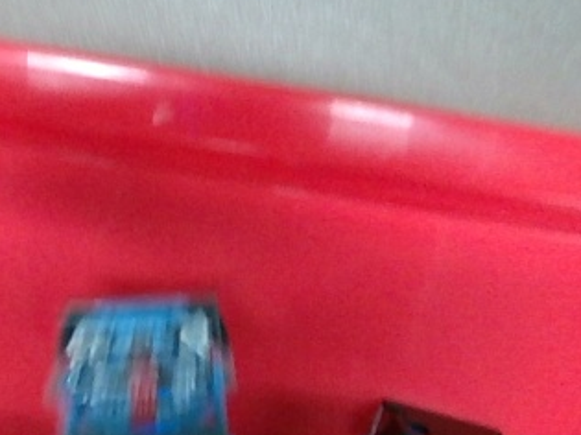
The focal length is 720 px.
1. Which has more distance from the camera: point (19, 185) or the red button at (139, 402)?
point (19, 185)
